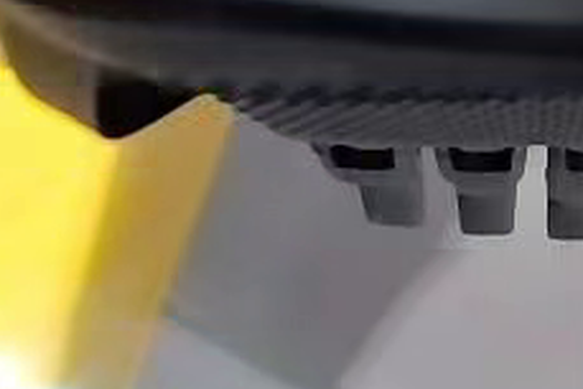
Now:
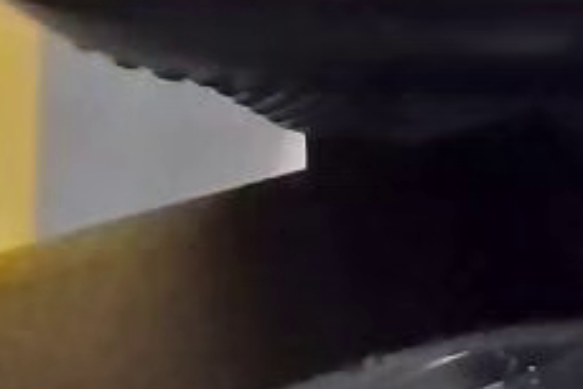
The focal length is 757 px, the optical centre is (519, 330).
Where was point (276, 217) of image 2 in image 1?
moved
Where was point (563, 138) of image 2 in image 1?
moved
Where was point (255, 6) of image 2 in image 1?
on the gripper
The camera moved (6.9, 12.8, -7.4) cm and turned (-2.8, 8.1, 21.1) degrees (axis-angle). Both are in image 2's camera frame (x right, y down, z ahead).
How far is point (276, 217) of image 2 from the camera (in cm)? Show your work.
Match in image 1: it moved, so can't triangulate
Depth ≈ 8.2 cm
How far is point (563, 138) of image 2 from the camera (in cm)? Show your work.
Match in image 1: it moved, so can't triangulate
Depth ≈ 7.5 cm
